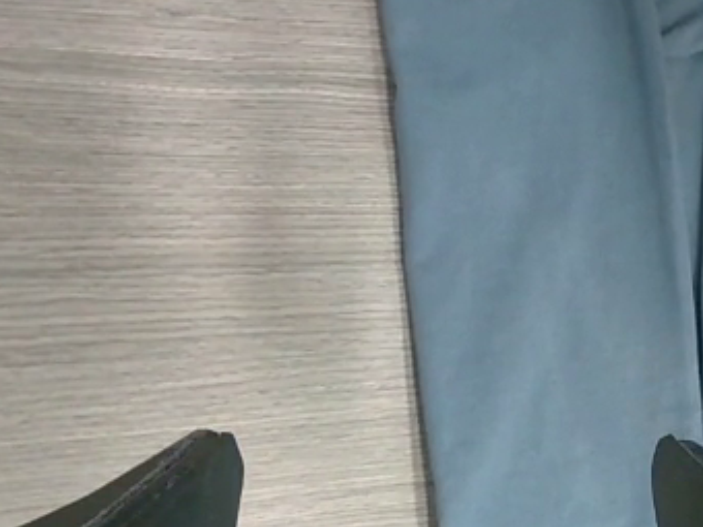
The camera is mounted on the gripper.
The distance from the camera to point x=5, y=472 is 284 mm.
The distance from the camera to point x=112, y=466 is 292 mm.
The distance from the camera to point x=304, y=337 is 306 mm.
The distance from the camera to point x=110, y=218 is 289 mm.
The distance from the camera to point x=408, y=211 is 310 mm.
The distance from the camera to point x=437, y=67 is 310 mm.
